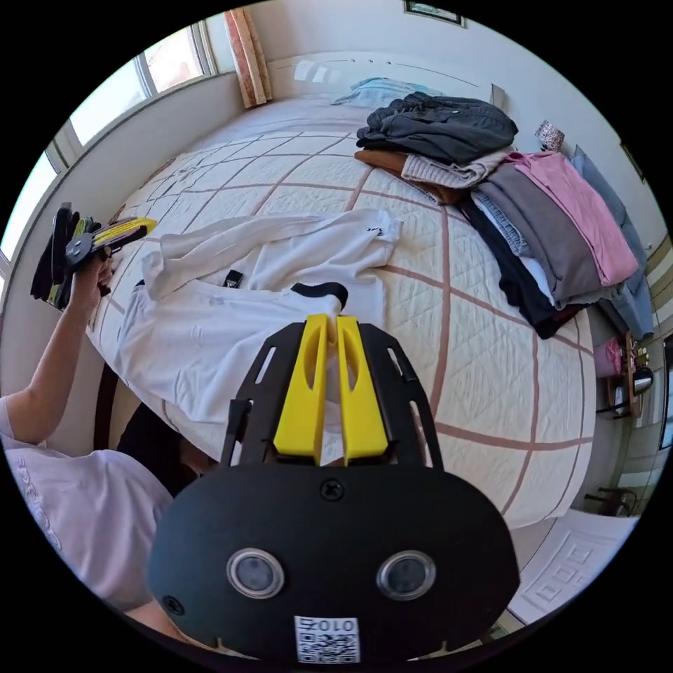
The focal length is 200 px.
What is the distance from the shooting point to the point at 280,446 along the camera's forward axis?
0.060m

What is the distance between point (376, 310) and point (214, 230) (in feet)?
1.000

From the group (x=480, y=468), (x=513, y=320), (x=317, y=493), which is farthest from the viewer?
(x=513, y=320)

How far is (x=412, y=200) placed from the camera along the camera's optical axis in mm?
304

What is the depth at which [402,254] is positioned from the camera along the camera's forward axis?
264mm

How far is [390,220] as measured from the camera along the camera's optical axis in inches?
10.13

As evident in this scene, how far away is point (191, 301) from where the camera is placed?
9.62 inches

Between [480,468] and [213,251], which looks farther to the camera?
[213,251]

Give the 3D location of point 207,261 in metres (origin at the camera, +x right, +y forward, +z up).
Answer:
(-0.207, 0.259, 0.134)

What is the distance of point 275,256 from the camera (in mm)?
260

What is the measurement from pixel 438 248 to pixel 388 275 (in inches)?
4.33

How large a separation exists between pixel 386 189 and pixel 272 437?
442mm

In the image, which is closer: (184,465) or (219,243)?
(219,243)

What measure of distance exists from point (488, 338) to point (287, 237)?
32.4cm

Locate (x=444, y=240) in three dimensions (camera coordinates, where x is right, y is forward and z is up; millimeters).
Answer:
(179, 272, 173)

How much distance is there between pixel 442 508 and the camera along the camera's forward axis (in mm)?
38

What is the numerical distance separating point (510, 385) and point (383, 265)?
0.793 feet

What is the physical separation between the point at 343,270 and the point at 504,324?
249 millimetres

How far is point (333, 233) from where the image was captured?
0.860 feet

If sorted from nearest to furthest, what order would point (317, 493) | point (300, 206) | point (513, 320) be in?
point (317, 493), point (513, 320), point (300, 206)

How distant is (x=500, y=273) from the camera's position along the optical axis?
0.839 ft

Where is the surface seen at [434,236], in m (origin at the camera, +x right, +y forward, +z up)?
(0.162, 0.275, 0.180)

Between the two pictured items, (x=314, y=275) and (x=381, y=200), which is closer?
(x=314, y=275)
